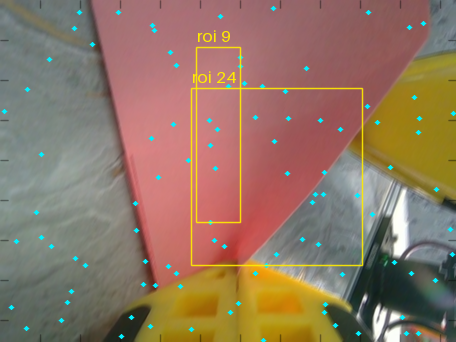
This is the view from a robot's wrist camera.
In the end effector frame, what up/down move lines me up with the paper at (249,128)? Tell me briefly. Just 39mm up.
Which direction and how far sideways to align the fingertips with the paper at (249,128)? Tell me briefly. That's 5mm to the right.
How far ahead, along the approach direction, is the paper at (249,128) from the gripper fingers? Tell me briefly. The paper at (249,128) is 38mm ahead.
